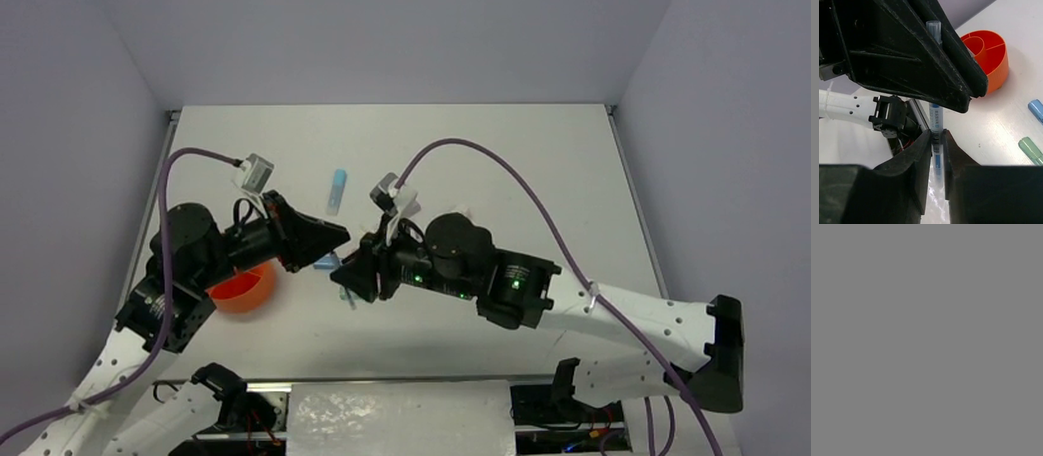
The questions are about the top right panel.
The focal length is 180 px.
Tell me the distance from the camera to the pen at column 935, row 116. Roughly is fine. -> 14cm.
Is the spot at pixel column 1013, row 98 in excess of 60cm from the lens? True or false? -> False.
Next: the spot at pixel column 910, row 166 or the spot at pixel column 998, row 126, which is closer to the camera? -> The spot at pixel column 910, row 166.
